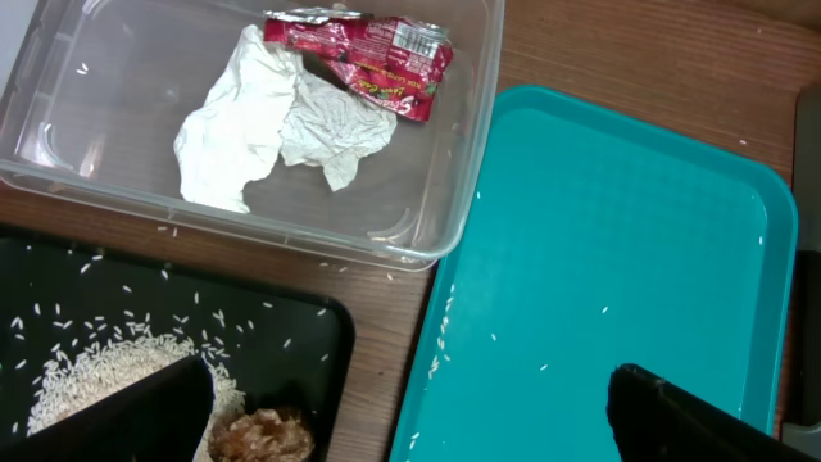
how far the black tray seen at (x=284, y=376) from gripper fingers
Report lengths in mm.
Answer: 237mm
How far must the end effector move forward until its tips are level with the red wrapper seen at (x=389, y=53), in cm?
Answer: 27.2cm
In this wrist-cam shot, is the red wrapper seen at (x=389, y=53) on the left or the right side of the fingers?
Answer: Left
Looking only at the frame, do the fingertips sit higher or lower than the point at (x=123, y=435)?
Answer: Higher
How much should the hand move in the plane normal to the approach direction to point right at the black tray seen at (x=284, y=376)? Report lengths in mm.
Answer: Left by 92mm, then down by 155mm
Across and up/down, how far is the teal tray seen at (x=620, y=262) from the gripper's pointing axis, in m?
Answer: Right by 0.178m, then down by 0.106m
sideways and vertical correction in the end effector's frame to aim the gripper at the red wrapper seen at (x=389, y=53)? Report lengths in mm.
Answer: Left by 17mm, then up by 55mm
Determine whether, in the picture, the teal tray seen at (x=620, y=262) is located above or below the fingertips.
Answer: Above
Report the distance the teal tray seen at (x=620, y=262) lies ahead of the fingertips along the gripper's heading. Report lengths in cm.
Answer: 23.5cm
